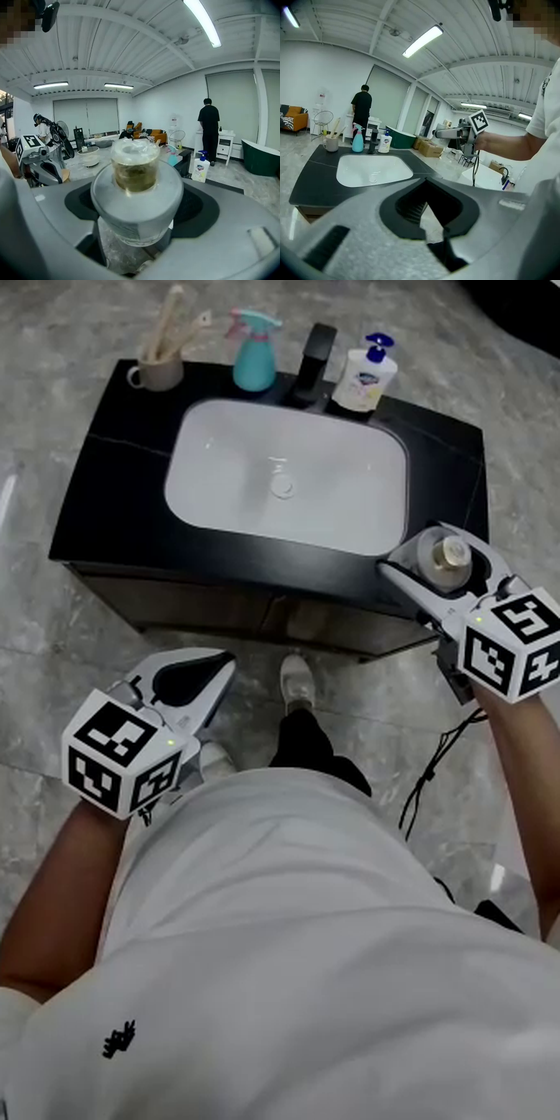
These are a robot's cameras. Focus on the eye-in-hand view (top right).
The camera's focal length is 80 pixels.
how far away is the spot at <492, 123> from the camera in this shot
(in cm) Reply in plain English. Relative to the camera, the spot at <492, 123> sits at a depth of 325.0 cm.
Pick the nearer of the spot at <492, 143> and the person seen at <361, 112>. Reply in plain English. Between the person seen at <361, 112> and the spot at <492, 143>, the nearer to the camera turns out to be the spot at <492, 143>.
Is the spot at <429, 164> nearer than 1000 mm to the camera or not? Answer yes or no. no
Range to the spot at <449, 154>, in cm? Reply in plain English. From where the picture was taken, the spot at <449, 154> is about 437.7 cm away.
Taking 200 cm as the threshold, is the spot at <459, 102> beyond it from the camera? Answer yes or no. yes
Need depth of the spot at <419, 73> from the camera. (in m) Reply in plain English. The distance from the camera to the spot at <419, 73> is 2.718 m.
